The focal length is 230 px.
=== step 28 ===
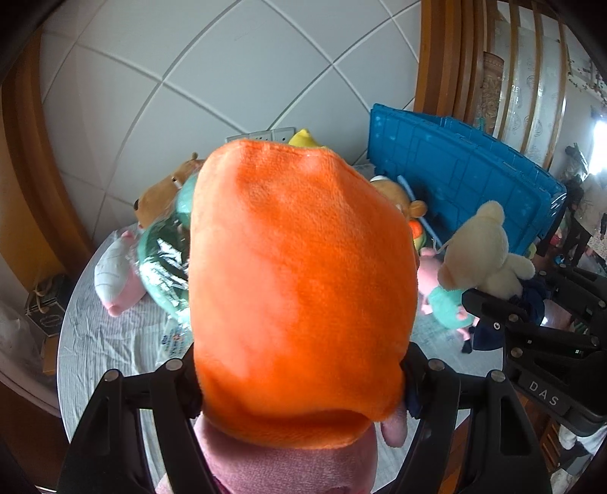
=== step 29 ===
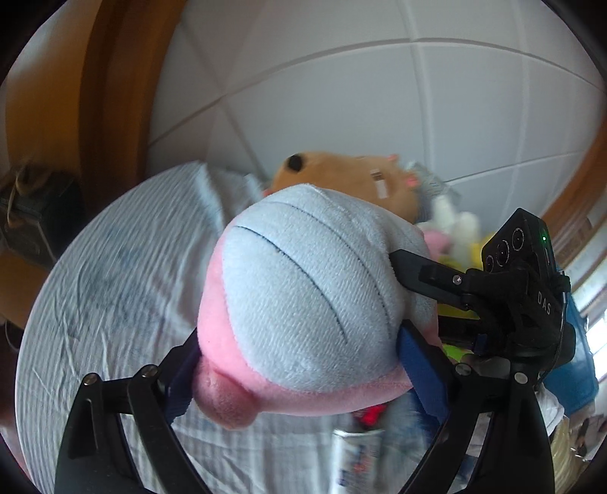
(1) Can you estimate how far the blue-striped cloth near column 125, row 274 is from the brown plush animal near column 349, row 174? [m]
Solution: 0.342 m
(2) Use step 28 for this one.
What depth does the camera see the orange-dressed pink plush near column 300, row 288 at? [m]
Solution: 0.063 m
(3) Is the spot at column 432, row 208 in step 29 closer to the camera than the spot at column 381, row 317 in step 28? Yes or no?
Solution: No
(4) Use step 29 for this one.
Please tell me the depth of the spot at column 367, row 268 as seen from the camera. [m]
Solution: 0.102 m
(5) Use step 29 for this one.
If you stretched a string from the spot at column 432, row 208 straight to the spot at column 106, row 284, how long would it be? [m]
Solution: 0.573 m
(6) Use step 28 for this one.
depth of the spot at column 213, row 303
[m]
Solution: 0.068 m
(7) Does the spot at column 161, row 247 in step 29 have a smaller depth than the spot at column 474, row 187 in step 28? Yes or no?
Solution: Yes
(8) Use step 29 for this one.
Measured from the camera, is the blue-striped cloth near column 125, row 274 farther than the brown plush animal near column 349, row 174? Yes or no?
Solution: No
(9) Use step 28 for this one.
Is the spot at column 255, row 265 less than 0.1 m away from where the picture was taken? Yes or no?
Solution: Yes
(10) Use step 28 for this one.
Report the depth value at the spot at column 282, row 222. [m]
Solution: 0.065 m
